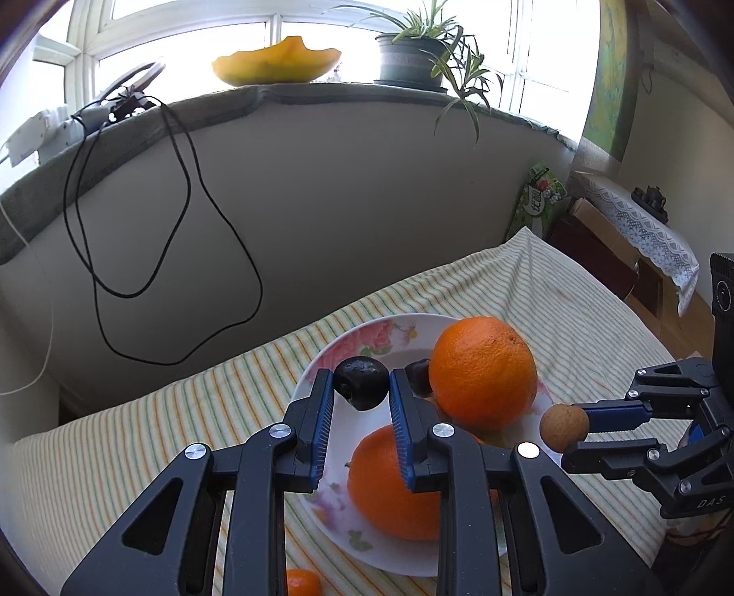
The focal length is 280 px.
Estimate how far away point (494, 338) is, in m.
0.140
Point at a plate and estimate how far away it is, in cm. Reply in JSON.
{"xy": [398, 340], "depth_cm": 20.4}
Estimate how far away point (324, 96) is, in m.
0.284
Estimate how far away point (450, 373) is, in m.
0.141
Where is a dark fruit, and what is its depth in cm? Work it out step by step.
Location: (360, 377)
Edge pixels: (342, 361), (382, 400)
Size in pixels = √((382 - 342)² + (400 - 361)²) = 56 px
Actual size ≈ 2.4 cm
Distance = focal length · actual size / size in pixels = 280 · 2.4 / 56 = 12.0 cm
